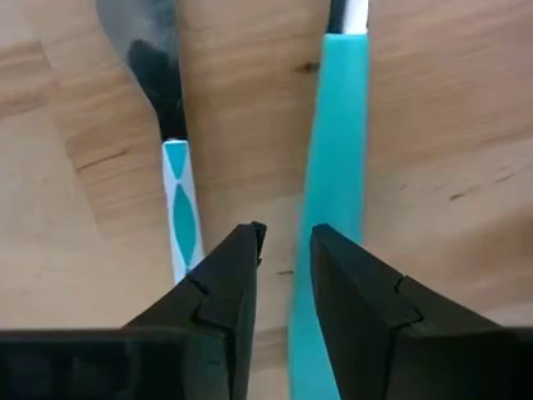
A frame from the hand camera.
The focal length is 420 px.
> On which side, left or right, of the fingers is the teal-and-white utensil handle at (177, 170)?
left
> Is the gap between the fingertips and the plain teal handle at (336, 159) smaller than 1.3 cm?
no
